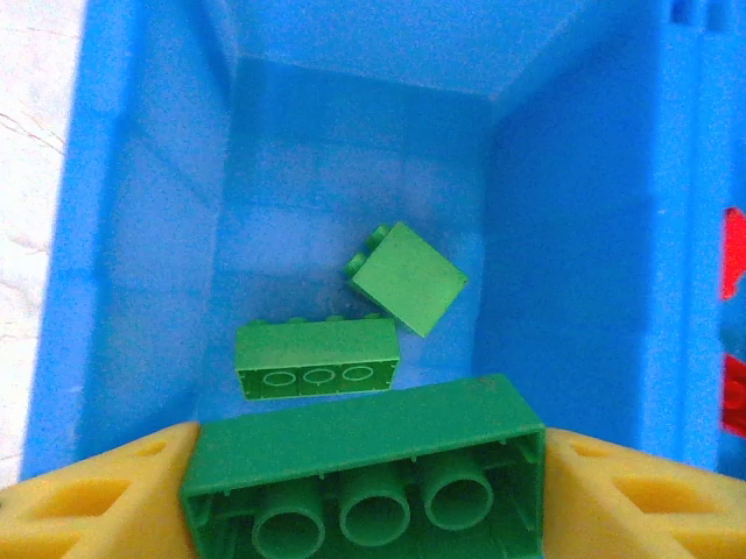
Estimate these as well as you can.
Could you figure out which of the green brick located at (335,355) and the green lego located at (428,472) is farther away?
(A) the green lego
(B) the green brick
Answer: (B)
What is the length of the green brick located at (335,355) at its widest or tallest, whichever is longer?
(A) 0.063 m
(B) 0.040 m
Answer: (A)
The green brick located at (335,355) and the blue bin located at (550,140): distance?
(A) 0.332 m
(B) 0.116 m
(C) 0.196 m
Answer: (B)
